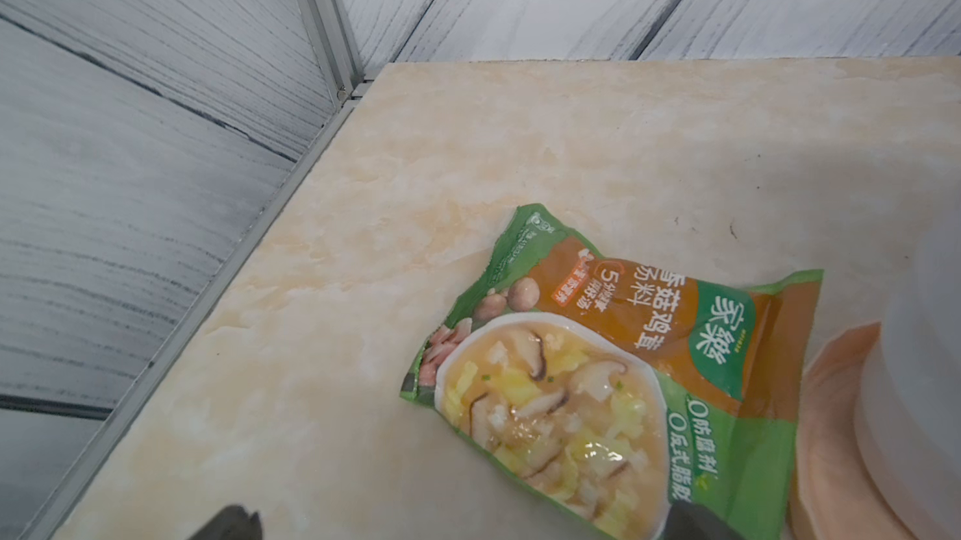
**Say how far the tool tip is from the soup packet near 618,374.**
107mm

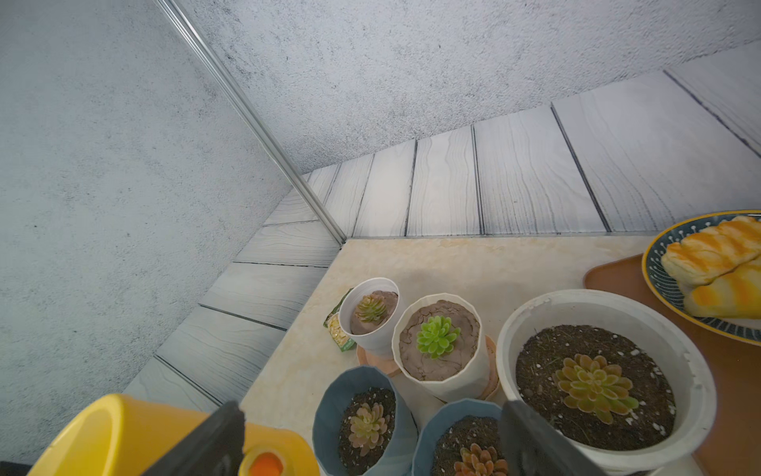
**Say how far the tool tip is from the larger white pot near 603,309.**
333mm

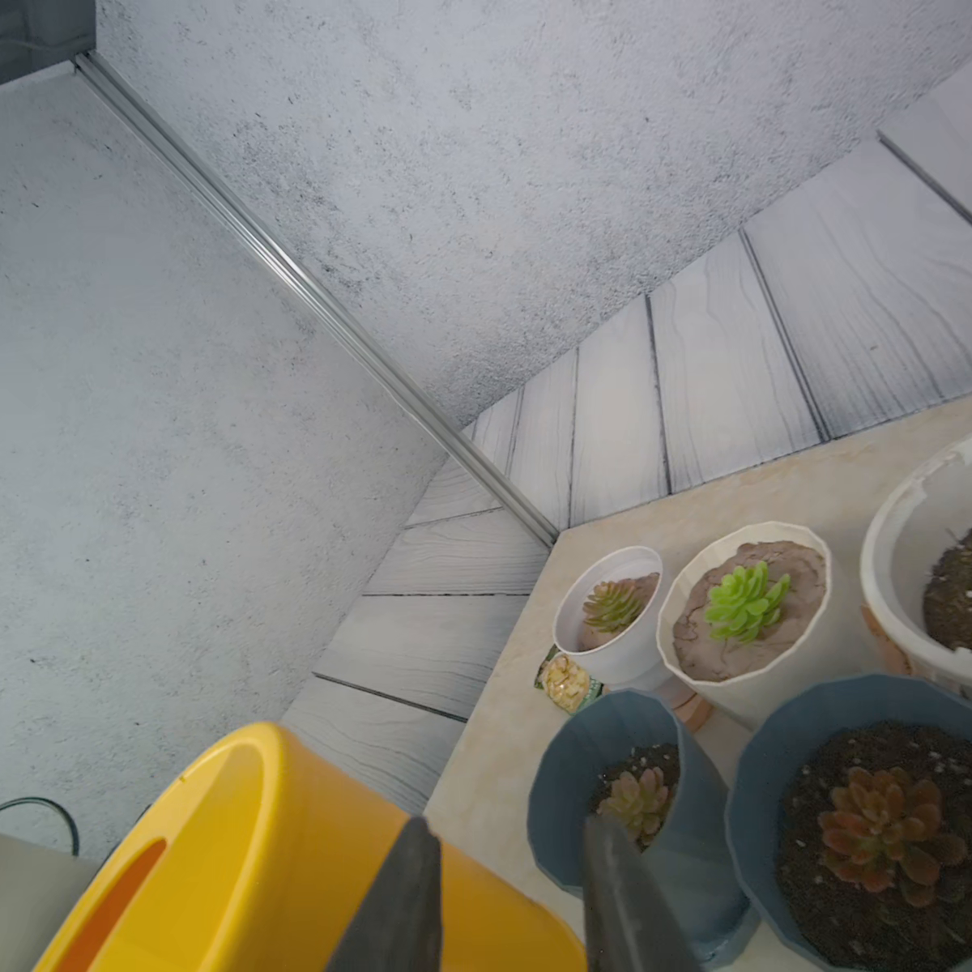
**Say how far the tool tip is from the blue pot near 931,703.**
284mm

